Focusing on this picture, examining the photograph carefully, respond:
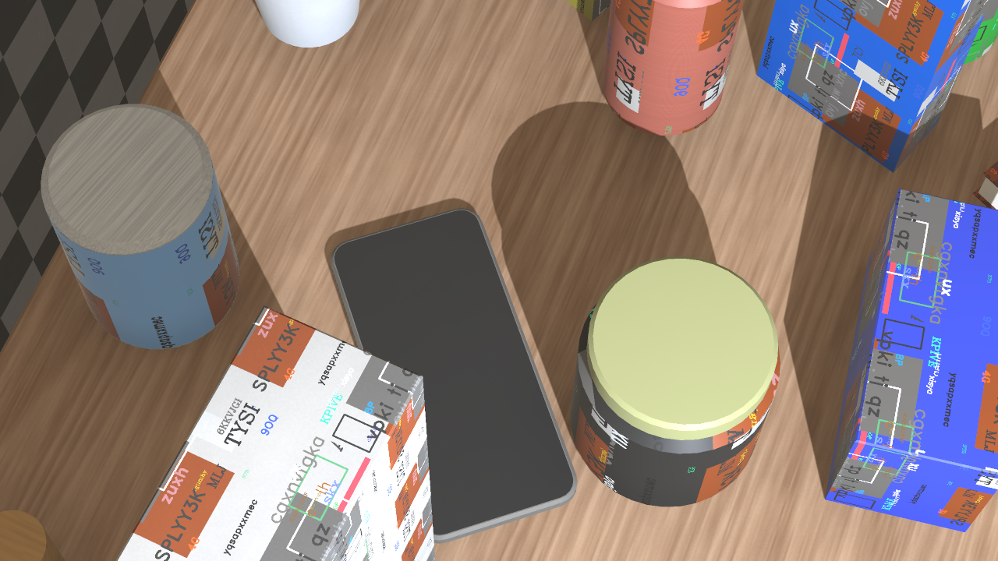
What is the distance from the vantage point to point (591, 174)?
94.0 cm

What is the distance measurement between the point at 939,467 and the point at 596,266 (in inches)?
7.94

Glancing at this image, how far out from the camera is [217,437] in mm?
580

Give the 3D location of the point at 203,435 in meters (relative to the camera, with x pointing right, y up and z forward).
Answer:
(-0.091, -0.048, 0.580)

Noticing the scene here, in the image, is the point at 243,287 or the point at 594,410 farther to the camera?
the point at 243,287

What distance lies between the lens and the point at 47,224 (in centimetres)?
159.9

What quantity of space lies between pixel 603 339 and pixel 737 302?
6.0cm

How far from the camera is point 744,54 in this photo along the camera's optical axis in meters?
0.971

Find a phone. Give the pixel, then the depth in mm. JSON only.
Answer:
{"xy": [466, 364], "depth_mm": 887}

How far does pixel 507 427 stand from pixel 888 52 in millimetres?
246

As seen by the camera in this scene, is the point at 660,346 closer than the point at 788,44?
Yes

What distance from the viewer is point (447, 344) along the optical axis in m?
0.891

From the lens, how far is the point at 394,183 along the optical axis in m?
0.937

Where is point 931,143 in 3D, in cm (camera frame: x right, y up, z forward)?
(21.7, 6.9, 95.0)

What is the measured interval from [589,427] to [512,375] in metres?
0.067

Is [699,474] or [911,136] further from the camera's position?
[911,136]

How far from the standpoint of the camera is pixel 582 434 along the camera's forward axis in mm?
849

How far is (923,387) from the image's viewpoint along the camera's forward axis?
809 mm
